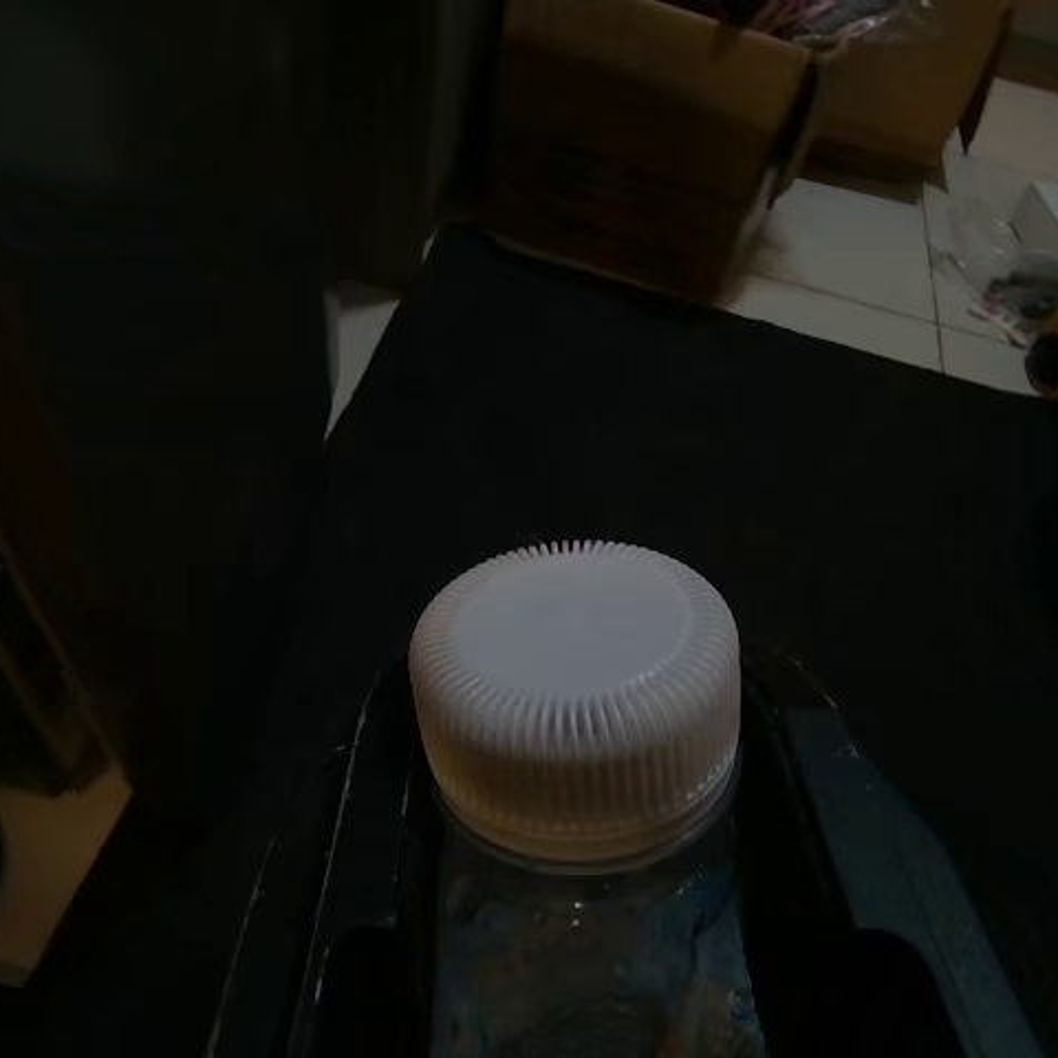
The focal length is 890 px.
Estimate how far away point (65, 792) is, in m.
0.693
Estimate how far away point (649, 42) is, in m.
0.935
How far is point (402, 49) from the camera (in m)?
0.839
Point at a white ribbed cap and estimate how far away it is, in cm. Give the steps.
Pixel: (576, 666)
Opposite edges: (415, 703), (739, 703)
Size in pixels = 739 - 415 = 324 px
Real size: about 2.7 cm
Distance = focal length * real size / size in pixels = 890 * 2.7 / 324 = 7.4 cm
